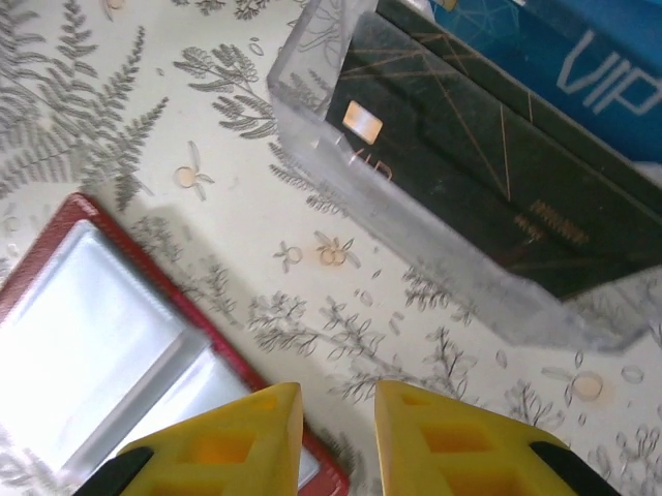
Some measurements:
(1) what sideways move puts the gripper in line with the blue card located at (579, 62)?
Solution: 52 mm to the right.
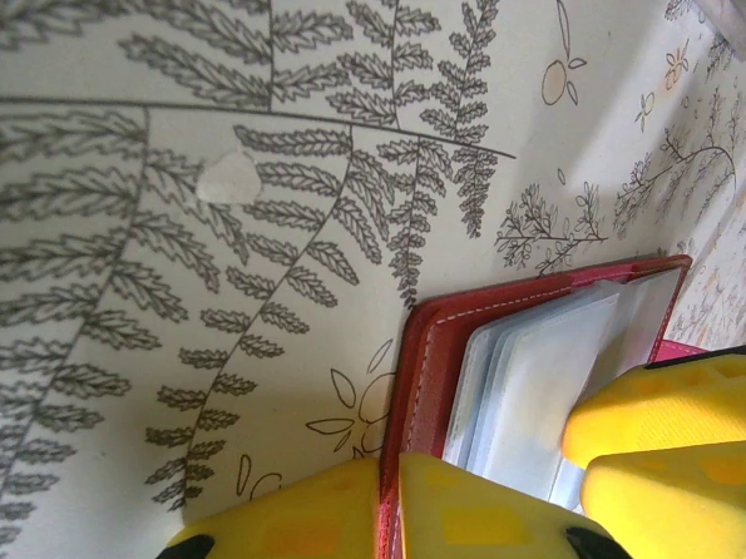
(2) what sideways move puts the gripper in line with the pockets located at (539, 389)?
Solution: 37 mm to the right.
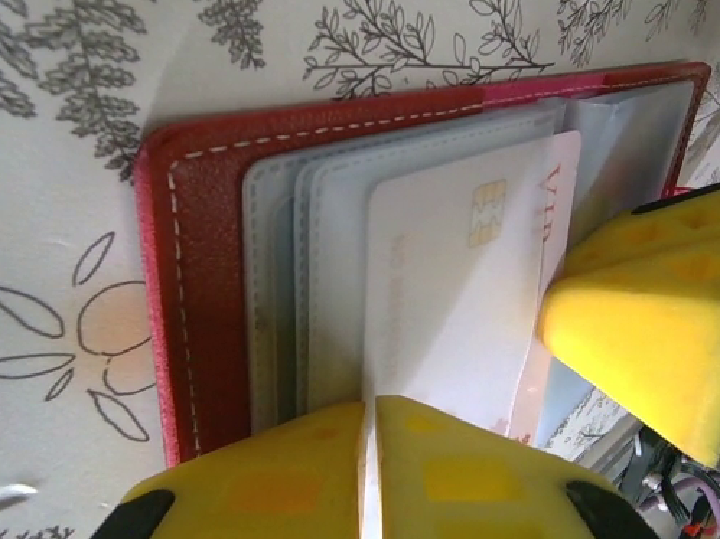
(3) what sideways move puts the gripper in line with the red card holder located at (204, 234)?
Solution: 20 mm to the left.
